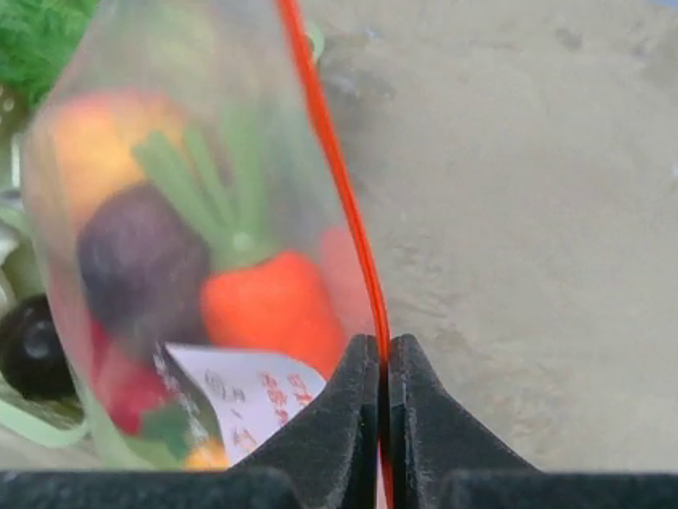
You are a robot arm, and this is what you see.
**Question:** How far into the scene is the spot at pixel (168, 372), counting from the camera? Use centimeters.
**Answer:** From where the picture was taken, the spot at pixel (168, 372) is about 22.0 centimeters away.

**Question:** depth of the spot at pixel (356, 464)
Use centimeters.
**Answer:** The range from the camera to the spot at pixel (356, 464) is 8.1 centimeters.

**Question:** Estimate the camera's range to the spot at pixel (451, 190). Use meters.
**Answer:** Measured from the camera, the spot at pixel (451, 190) is 0.498 meters away.

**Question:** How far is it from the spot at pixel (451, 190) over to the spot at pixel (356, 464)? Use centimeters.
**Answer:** Taking depth into account, the spot at pixel (451, 190) and the spot at pixel (356, 464) are 43.1 centimeters apart.

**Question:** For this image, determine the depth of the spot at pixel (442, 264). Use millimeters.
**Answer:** The spot at pixel (442, 264) lies at roughly 478 millimeters from the camera.

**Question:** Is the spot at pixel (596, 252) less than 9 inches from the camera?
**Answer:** No.

